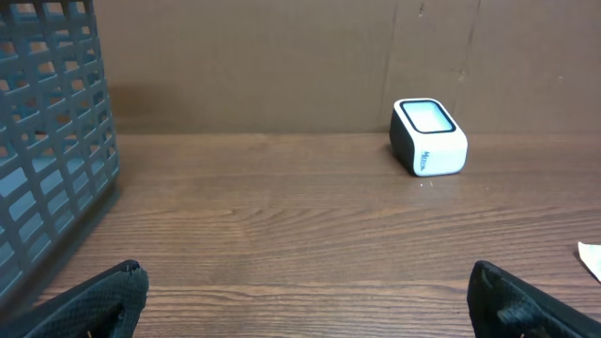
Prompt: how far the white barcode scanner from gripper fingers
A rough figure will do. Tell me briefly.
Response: The straight-line distance between the gripper tips and the white barcode scanner is 417 mm.

